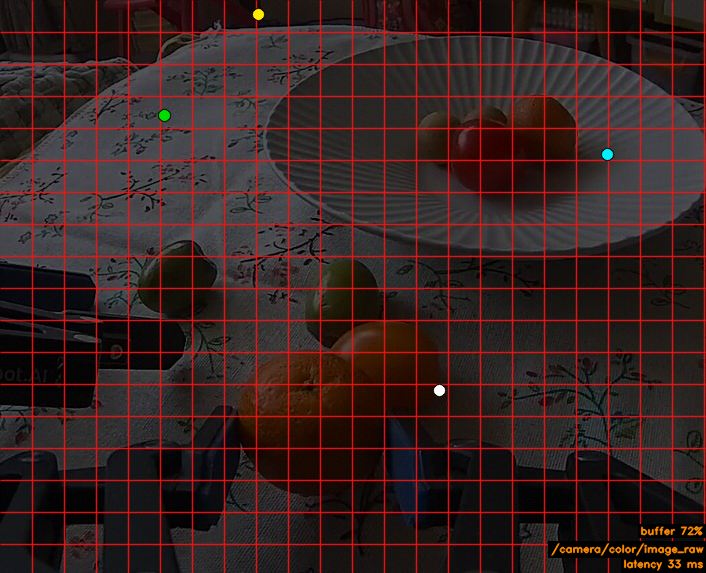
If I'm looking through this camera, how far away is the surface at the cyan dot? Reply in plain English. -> The depth at the surface at the cyan dot is 25.5 cm.
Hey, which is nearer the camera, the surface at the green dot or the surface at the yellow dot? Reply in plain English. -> Between the surface at the yellow dot and the surface at the green dot, the nearer to the camera turns out to be the surface at the green dot.
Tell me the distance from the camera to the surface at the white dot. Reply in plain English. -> The depth at the surface at the white dot is 18.8 cm.
